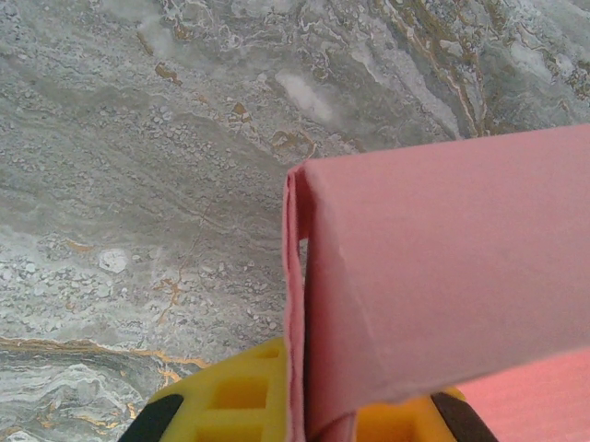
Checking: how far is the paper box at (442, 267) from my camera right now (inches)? I'd say 2.9 in.
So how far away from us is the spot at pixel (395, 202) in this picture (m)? 0.085 m or so.
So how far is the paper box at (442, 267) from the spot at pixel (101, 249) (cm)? Around 13.4 cm, point to point.
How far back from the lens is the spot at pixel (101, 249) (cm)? Somewhere near 14.8 cm.
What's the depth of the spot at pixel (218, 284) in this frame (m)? Maybe 0.165 m.
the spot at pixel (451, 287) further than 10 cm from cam No
